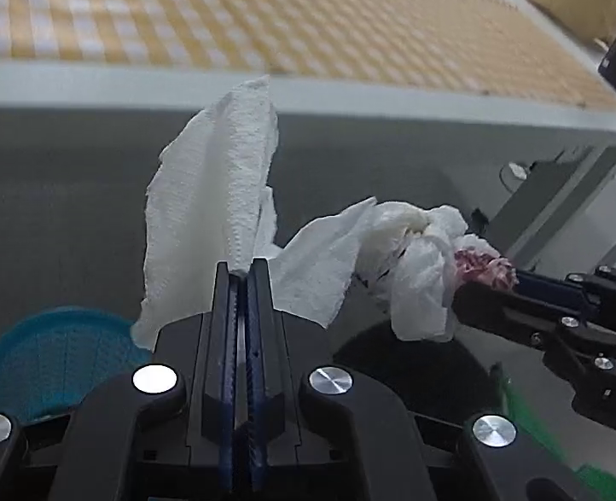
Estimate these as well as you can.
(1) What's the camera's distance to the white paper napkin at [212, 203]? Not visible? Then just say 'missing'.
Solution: I'd say 0.142 metres.
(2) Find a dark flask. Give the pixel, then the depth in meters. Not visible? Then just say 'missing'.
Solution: missing
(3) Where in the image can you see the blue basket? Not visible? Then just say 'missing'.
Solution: [49, 361]
